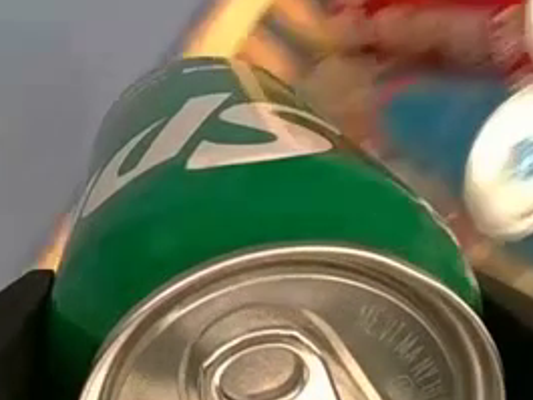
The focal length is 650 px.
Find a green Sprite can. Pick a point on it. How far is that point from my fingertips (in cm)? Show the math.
Where the fingertips would meet: pixel (251, 303), depth ≈ 10.9 cm
Green Sprite can: pixel (278, 388), depth ≈ 7.2 cm
Ahead = object depth - fingertip depth = 7.2 - 10.9 = -3.7 cm
Right of the fingertips ≈ 0.0 cm
Down from the fingertips ≈ 0.3 cm
Straight-line distance = sqrt(ahead^2 + right^2 + down^2) = sqrt((-3.7)^2 + 0.0^2 + 0.3^2) = 3.7 cm
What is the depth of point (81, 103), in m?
0.291
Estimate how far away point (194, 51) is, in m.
0.290
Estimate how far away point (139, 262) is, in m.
0.076
